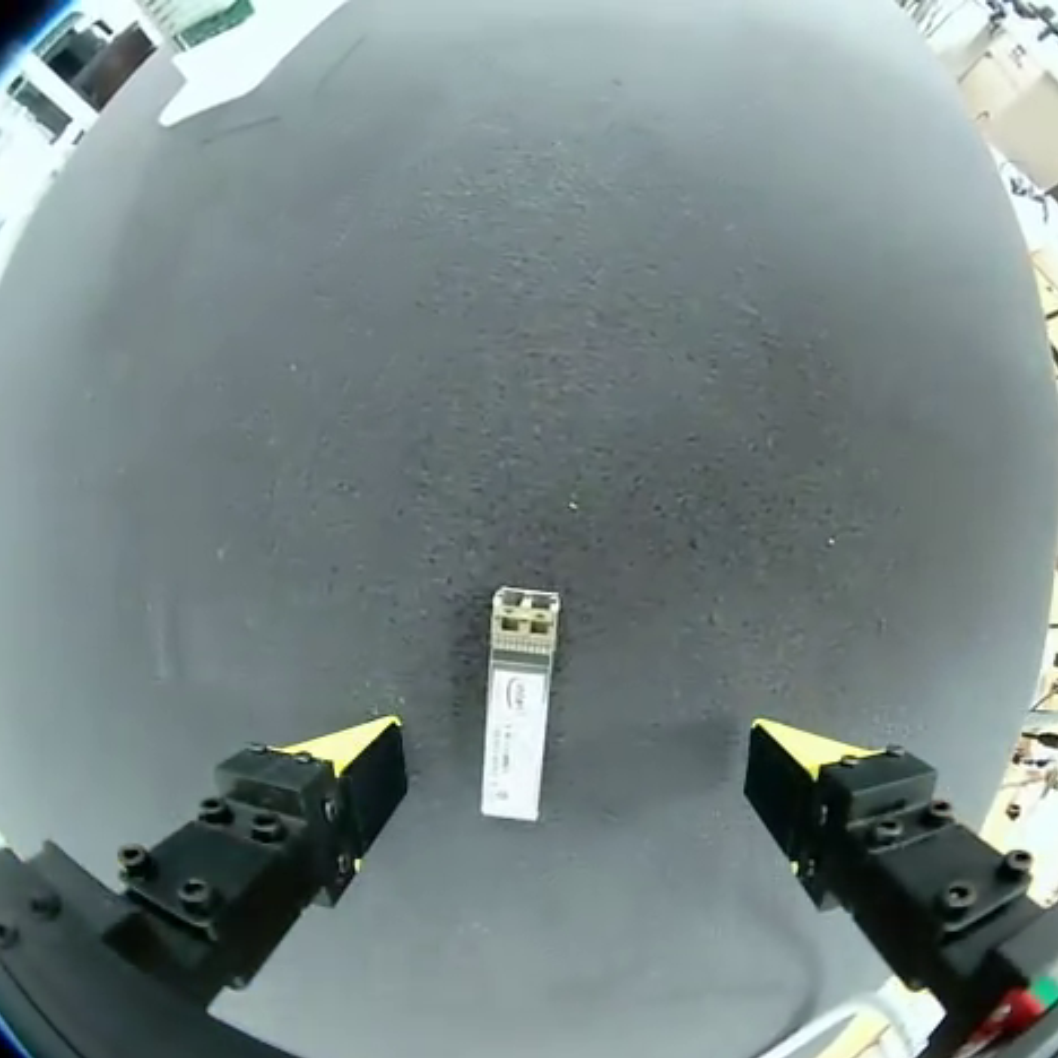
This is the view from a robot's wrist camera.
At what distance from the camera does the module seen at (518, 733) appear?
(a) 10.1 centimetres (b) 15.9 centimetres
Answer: (a) 10.1 centimetres
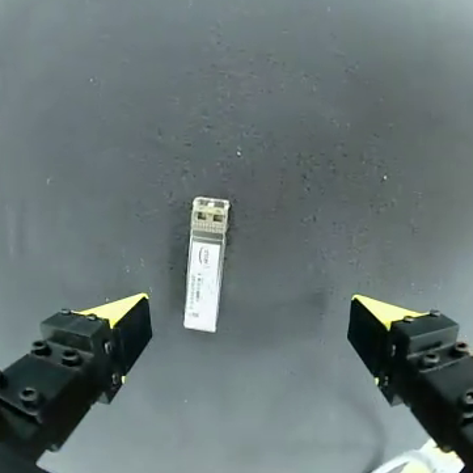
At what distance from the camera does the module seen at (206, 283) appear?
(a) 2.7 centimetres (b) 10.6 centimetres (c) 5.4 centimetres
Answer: (b) 10.6 centimetres
